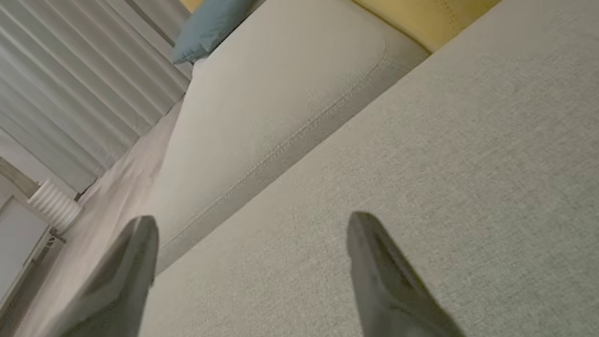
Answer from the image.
> The spot at pixel (551, 53) vs the spot at pixel (216, 202), which is nearer the lens?
The spot at pixel (551, 53).
> Give me the range from the camera to the spot at pixel (164, 133). A rough figure will do.
3.38 meters.
> Need depth of the spot at pixel (482, 179) from the camera. A rough figure will do.
0.28 meters.
> Distance of the spot at pixel (61, 134) from the lens? A rough figure will do.
3.98 meters.
